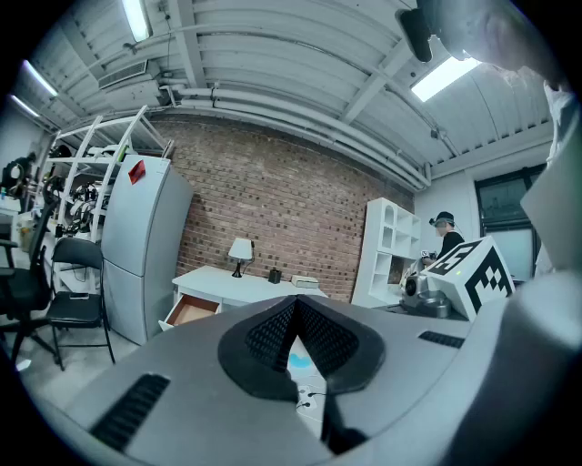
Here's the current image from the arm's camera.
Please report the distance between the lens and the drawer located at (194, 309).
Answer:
0.80 metres
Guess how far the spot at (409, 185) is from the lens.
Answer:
2.00 metres
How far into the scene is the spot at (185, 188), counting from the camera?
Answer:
1.04 metres
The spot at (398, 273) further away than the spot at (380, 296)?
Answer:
yes
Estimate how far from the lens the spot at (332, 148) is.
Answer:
1.75 metres
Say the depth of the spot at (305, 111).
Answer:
1.23 metres
